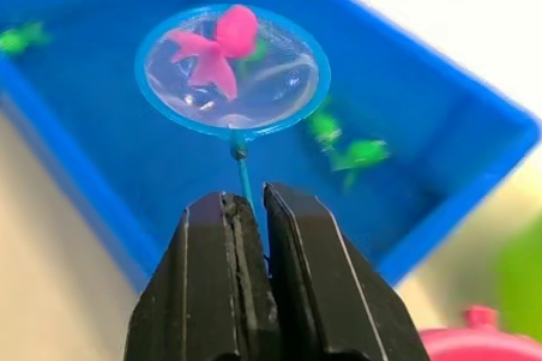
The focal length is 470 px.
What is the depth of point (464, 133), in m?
0.246
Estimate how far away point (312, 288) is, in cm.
6.1
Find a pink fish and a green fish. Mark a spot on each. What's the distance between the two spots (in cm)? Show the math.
Pink fish: pixel (236, 26), depth ≈ 19.1 cm
Green fish: pixel (16, 38), depth ≈ 29.6 cm
Gap across the image ≈ 13.8 cm
Depth gap = 29.6 − 19.1 = 10.5 cm
Distance = √(gap across the image² + depth gap²) = √(13.8² + 10.5²) = 17.3 cm
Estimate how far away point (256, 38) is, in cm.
19.3
